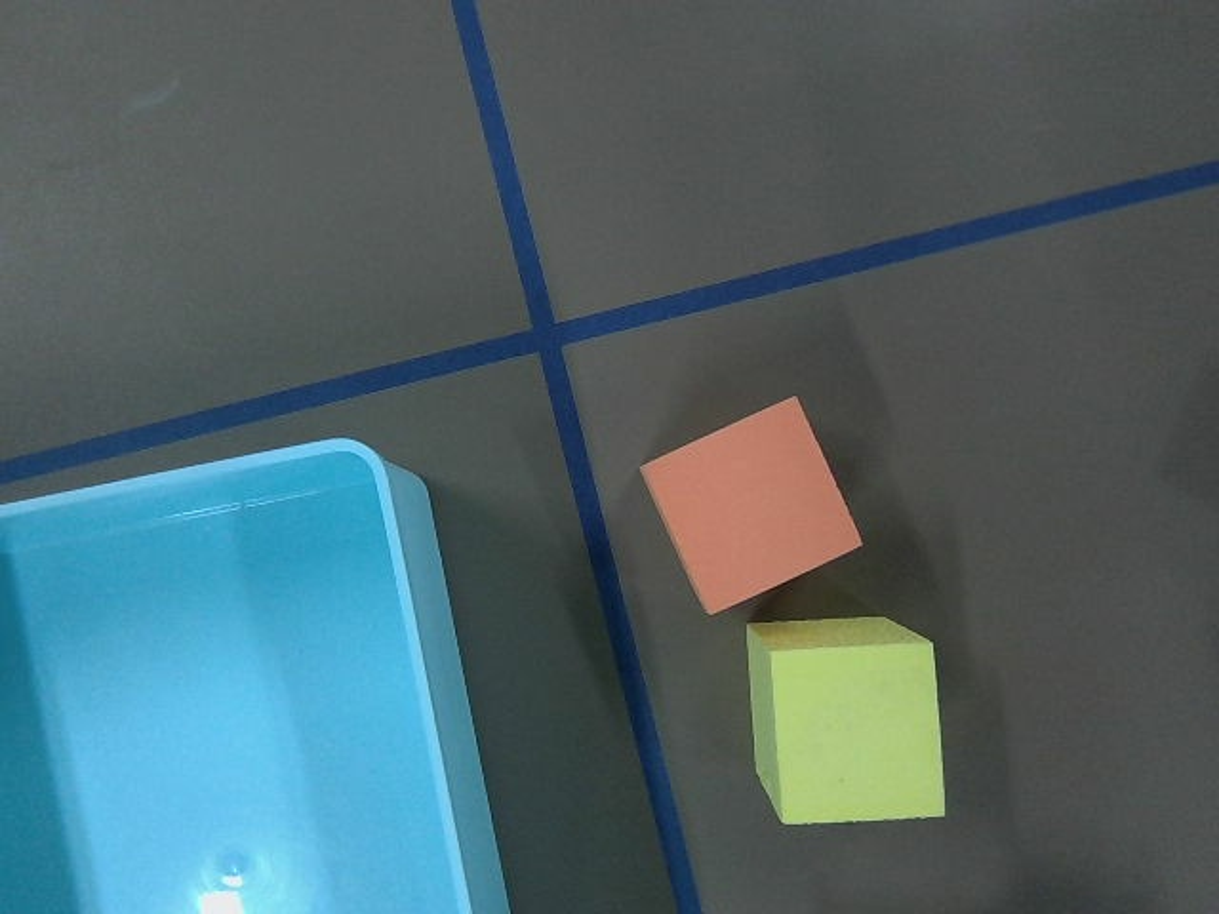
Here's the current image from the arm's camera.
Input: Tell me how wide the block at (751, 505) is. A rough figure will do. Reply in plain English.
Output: I'd put it at 64 mm.
